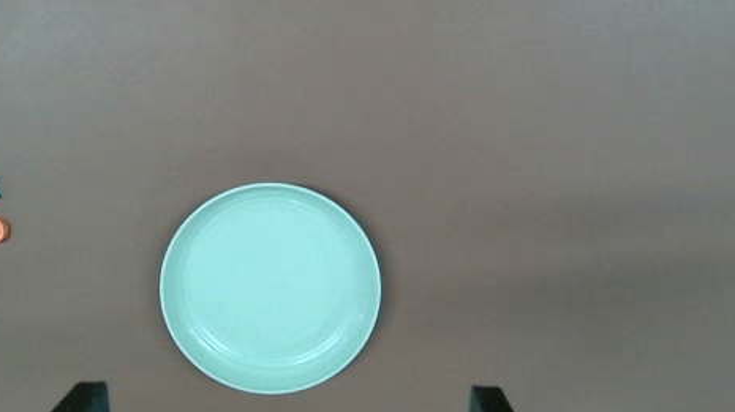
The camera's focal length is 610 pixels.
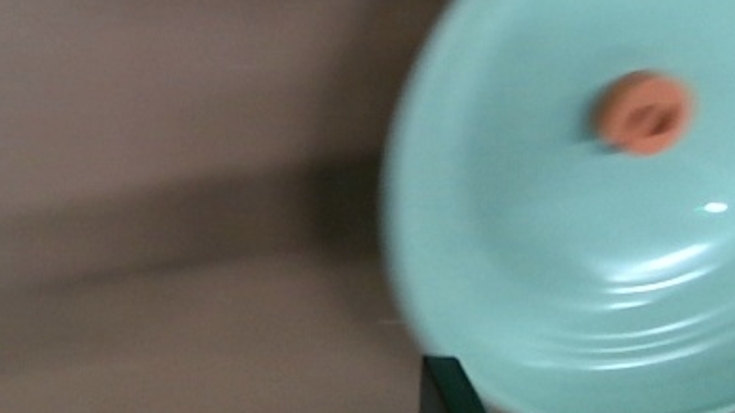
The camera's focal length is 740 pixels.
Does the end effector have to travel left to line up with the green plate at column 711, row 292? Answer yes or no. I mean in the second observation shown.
No.
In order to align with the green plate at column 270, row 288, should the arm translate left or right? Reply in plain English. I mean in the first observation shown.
Hmm, left.
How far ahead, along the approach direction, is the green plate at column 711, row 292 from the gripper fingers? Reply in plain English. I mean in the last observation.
Approximately 82 millimeters.
